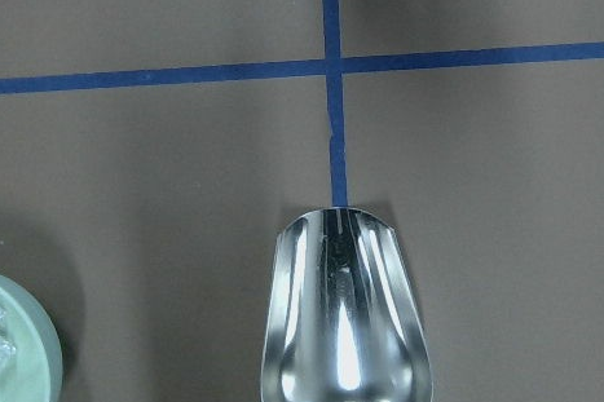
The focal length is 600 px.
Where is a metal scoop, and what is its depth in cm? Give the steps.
Location: (347, 379)
Opposite edges: (265, 340), (423, 340)
Apparent size = 423 − 265 = 158 px
True size ≈ 9.3 cm
Depth = focal length × true size / apparent size = 600 × 9.3 / 158 = 35.3 cm
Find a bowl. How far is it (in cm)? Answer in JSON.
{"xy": [22, 396], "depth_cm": 38.4}
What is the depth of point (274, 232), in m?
0.383
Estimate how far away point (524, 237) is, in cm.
37.5
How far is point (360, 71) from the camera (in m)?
0.380
